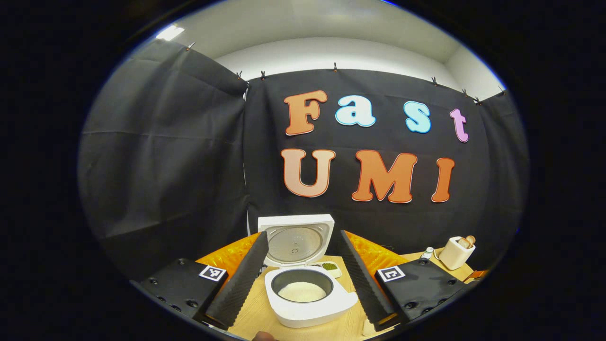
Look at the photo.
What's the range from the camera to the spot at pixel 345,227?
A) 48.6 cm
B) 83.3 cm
B

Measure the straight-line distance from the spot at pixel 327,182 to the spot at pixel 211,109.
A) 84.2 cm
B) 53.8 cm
A

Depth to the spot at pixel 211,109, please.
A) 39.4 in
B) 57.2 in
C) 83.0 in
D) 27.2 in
D

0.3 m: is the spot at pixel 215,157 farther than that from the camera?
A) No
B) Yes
B

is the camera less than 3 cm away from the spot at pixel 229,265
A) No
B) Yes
A

